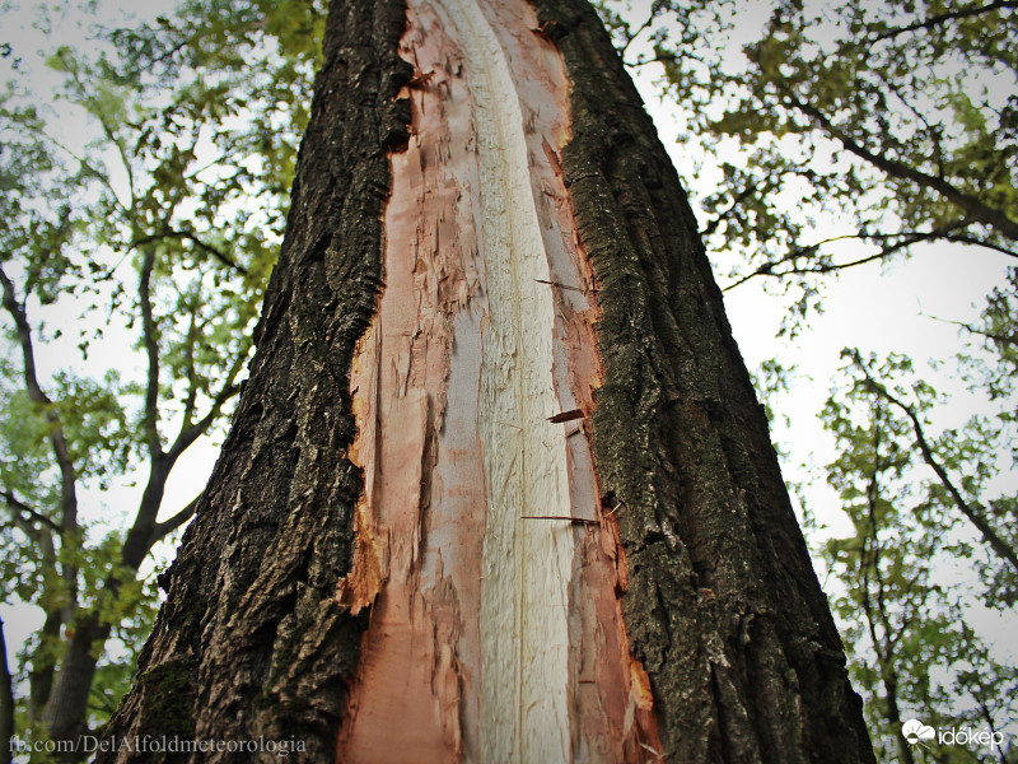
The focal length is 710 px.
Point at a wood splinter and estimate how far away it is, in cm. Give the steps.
Location: (561, 517)
Opposite edges: (521, 516), (599, 521)
Apparent span = √((599 − 521)² + (521 − 516)²) = 78 px
Physical span ≈ 7.0 cm
Depth = focal length × physical span / apparent span = 710 × 7.0 / 78 = 63.7 cm
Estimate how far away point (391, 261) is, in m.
0.767
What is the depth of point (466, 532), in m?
0.624
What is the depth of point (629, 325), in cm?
71.0
